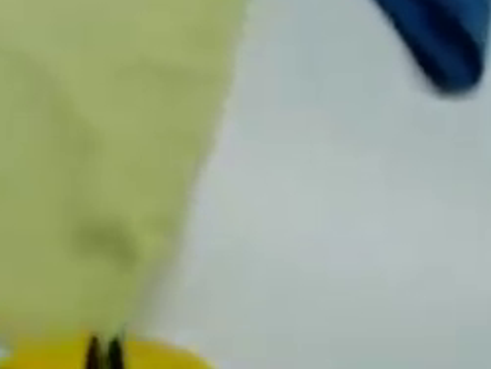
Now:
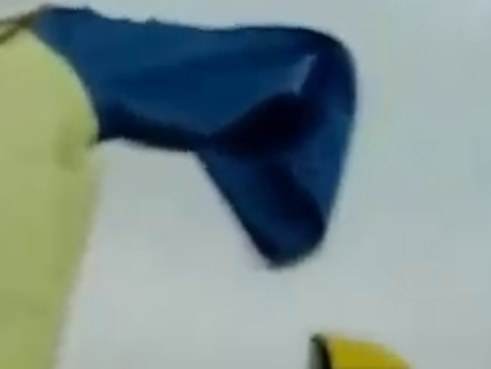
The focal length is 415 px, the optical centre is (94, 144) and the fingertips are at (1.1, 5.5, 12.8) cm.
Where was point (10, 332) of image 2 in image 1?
[159, 103]
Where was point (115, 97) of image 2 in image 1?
out of view
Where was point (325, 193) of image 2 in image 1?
[480, 39]
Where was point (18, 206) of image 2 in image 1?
out of view
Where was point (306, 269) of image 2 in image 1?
[472, 100]
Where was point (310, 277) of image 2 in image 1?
[478, 107]
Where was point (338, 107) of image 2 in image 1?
out of view
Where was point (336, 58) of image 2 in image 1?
out of view
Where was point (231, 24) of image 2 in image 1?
out of view
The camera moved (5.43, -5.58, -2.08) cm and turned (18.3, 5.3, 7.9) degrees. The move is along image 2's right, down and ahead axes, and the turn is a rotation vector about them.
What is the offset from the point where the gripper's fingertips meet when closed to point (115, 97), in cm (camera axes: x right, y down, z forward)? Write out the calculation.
In image 1: out of view, so can't triangulate
Estimated depth ≈ 27.4 cm
Right of the camera = (x - centre x) × depth / focal length = (115 - 94) × 27.4 / 415 = 1.4 cm
Down from the camera = (y - centre y) × depth / focal length = (97 - 144) × 27.4 / 415 = -3.1 cm
From the fingertips = (right, down, depth) - fingertips = (1.4, -3.1, 27.4) - (1.1, 5.5, 12.8) = (0.3, -8.6, 14.6) cm
Would the fingertips close on that exact spot? no
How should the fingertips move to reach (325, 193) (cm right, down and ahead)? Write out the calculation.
In image 1: (480, 39)
Lens distortion: too large to triangulate
Estimated depth ≈ 18.2 cm
Right of the camera ≈ 11.4 cm
Down from the camera ≈ 2.5 cm
From the fingertips = (right, down, depth) - fingertips = (11.4, 2.5, 18.2) - (1.1, 5.5, 12.8) = (10.3, -3.0, 5.4) cm
Would the fingertips close on that exact spot? no
